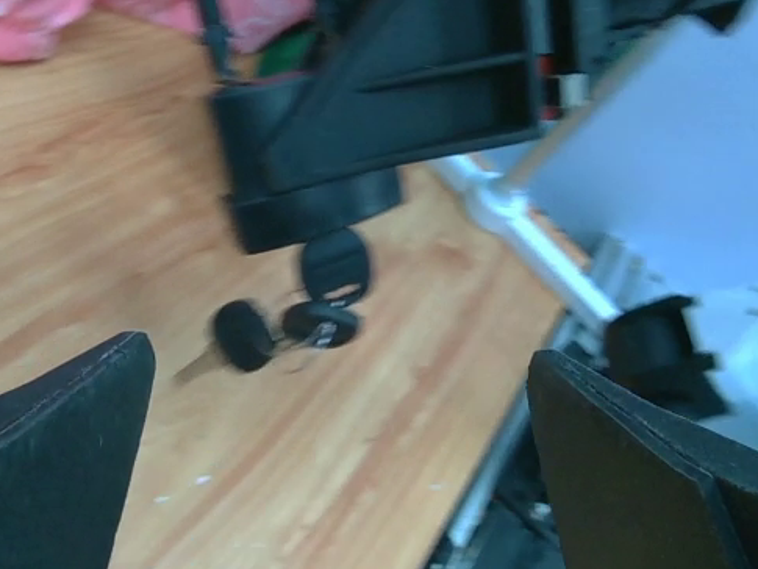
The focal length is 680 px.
L/R of the black padlock at (280, 218) w.r.t. gripper:
left
the black padlock at (280, 218) forward separation from the fingertips along the tool axis (m):
0.056
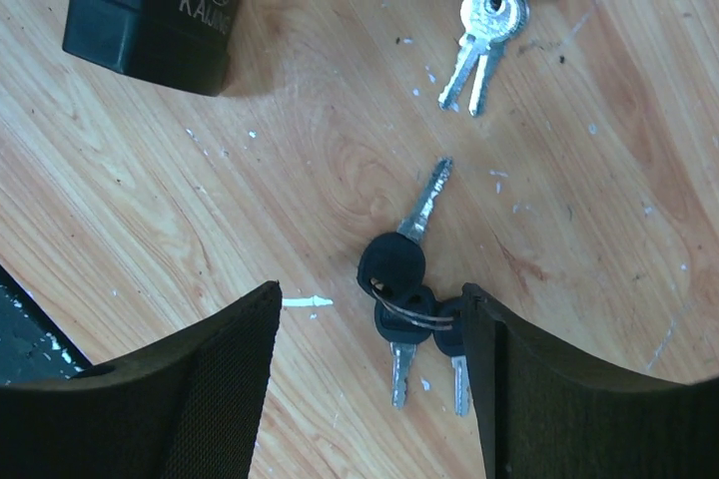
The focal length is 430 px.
L/R of the key at (405, 334) w.r.t. gripper:
right
the key at (405, 334) forward separation from the fingertips along the tool axis (m):
0.006
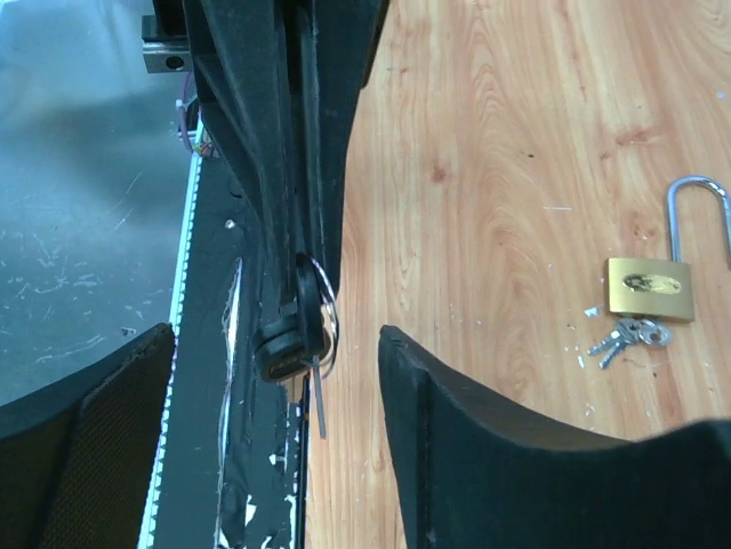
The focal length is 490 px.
L/R of the brass padlock w.r.t. gripper:
right
the brass padlock forward separation from the fingertips along the tool axis (m):
0.152
